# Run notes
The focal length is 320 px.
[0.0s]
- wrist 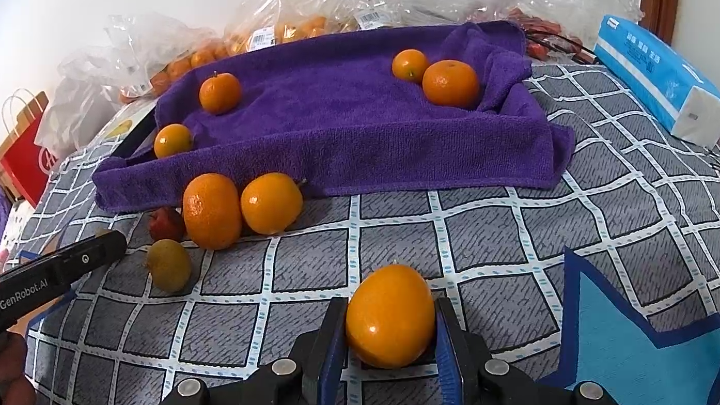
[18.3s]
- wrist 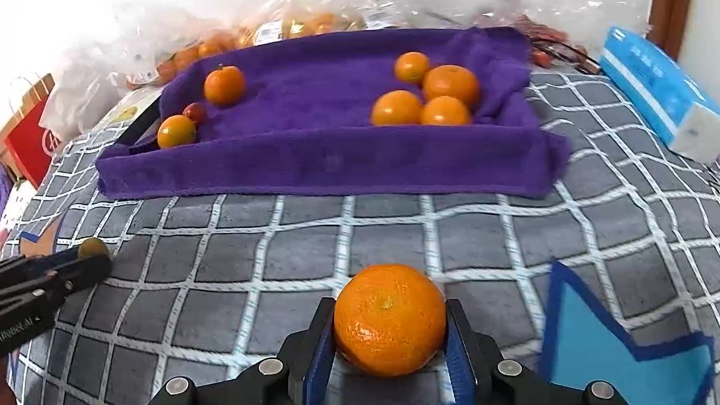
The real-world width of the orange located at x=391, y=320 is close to 3.8 cm.
